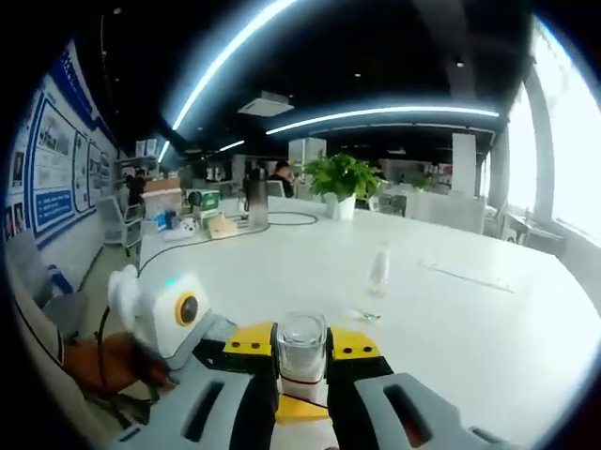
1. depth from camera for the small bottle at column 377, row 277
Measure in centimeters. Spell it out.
twenty-six centimetres
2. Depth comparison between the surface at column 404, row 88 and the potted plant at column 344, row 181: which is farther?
the surface at column 404, row 88
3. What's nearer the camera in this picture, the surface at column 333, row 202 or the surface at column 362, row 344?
the surface at column 362, row 344
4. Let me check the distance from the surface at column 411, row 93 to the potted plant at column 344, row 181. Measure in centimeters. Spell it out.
three hundred seven centimetres
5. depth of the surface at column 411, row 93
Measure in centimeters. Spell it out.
two hundred forty-two centimetres
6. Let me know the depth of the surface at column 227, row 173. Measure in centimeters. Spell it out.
five hundred seven centimetres
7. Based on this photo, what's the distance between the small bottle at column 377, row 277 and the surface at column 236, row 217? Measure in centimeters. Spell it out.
eighty-six centimetres
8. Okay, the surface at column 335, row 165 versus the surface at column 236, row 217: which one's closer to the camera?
the surface at column 335, row 165
